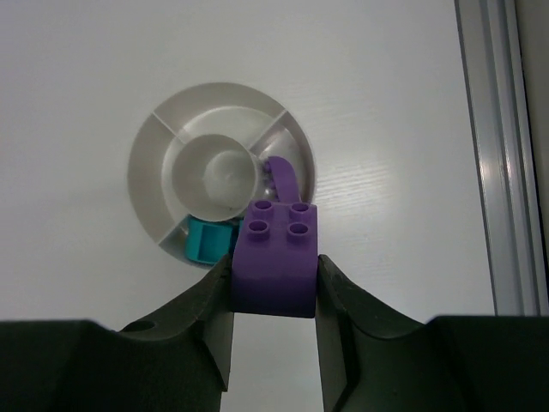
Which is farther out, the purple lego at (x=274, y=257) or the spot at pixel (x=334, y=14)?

The spot at pixel (x=334, y=14)

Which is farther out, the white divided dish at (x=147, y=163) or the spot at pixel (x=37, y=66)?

The spot at pixel (x=37, y=66)

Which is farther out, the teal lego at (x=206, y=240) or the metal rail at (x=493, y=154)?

The metal rail

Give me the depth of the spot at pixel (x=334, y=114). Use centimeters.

34.8 cm

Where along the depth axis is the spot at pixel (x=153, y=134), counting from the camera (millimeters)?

282 mm

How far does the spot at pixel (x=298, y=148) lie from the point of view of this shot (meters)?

0.320 m

